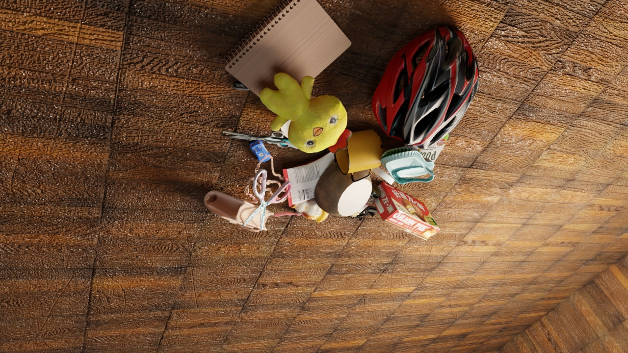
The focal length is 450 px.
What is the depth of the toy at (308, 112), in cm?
91.6
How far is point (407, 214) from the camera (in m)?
1.32
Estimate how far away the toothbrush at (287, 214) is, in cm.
121.0
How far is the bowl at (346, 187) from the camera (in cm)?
118.8
